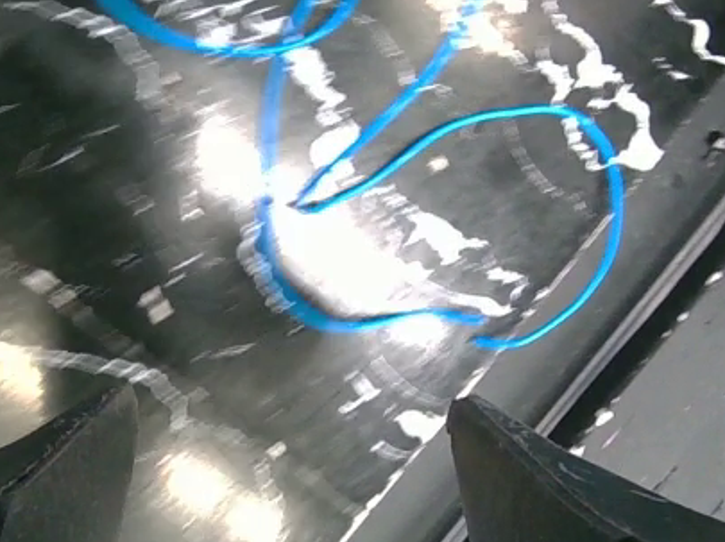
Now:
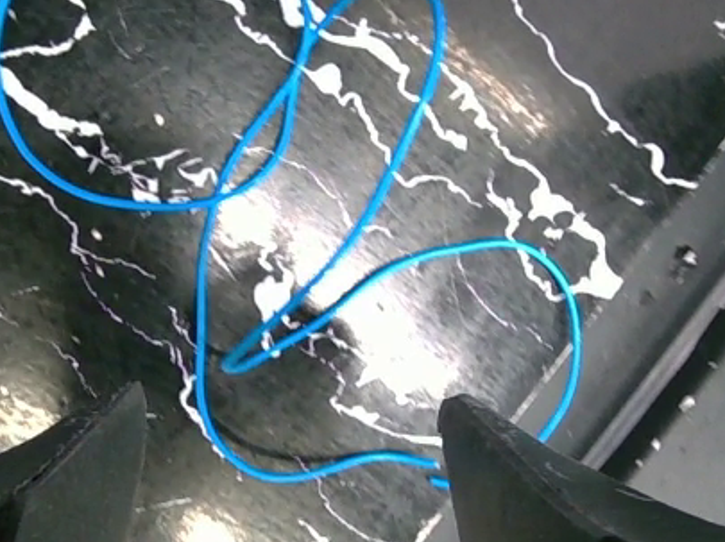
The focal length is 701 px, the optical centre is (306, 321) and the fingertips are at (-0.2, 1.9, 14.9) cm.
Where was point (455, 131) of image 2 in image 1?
out of view
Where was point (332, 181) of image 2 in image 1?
[396, 37]
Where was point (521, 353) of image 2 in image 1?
[563, 220]
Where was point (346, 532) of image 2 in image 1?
[391, 388]
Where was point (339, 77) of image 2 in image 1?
out of view
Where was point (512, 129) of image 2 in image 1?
out of view
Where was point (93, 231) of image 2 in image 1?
[168, 74]
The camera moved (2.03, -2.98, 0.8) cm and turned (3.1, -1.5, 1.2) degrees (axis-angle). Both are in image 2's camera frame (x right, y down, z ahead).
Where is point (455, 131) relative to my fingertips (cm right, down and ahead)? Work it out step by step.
Same point in image 1: out of view, so can't triangulate
Depth ≈ 18.5 cm
Right of the camera = (x − centre x) × depth ÷ focal length = (455 − 306) × 18.5 ÷ 701 = 3.9 cm
Down from the camera = (y − centre y) × depth ÷ focal length = (131 − 321) × 18.5 ÷ 701 = -5.0 cm
From the fingertips = (right, down, depth) − fingertips = (3.9, -5.0, 18.5) − (-0.2, 1.9, 14.9) = (4.1, -6.9, 3.6) cm
Is that point where the fingertips would close? no
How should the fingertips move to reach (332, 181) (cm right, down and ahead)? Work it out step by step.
Same point in image 1: (396, 37)
Lens distortion: small
Corrected for the turn = (396, 37) rotated by (-3.1, 1.5, -1.2) degrees = (407, 77)
Disparity in y = 77 − 181 = -104 px
Pixels from centre = 77 − 321 = -244 px
Depth = (focal length × move down − pixels from centre × move ahead) ÷ disparity = (701 × (-2.98) − (-244) × 0.8) ÷ (-104) = (-2088.98 − (-195.2)) ÷ (-104) = -1893.78 ÷ (-104) = 18.2 cm
Right of the camera = (x − centre x) × depth ÷ focal length = (332 − 306) × 18.2 ÷ 701 = 0.7 cm
Down from the camera = (y − centre y) × depth ÷ focal length = (181 − 321) × 18.2 ÷ 701 = -3.6 cm
From the fingertips = (right, down, depth) − fingertips = (0.7, -3.6, 18.2) − (-0.2, 1.9, 14.9) = (0.9, -5.5, 3.3) cm
Is that point where the fingertips would close? no
